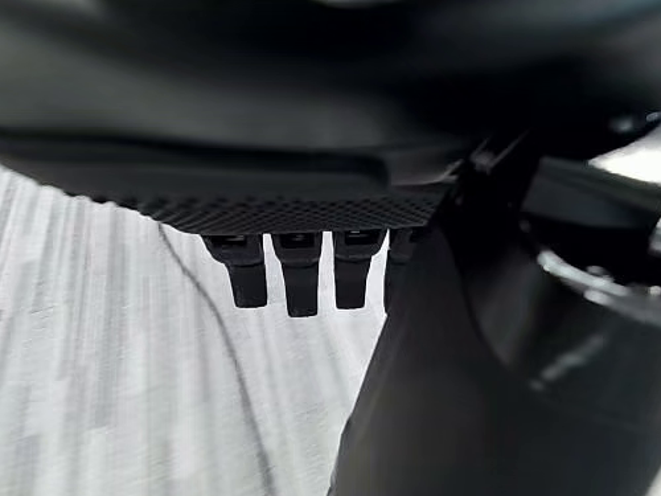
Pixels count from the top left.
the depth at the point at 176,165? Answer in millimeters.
68 mm.
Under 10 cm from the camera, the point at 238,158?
Yes.
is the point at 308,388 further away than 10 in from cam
Yes.
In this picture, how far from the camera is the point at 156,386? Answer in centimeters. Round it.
62 cm.
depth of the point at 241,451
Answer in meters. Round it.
0.55 m.
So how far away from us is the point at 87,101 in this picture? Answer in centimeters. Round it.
6 cm.
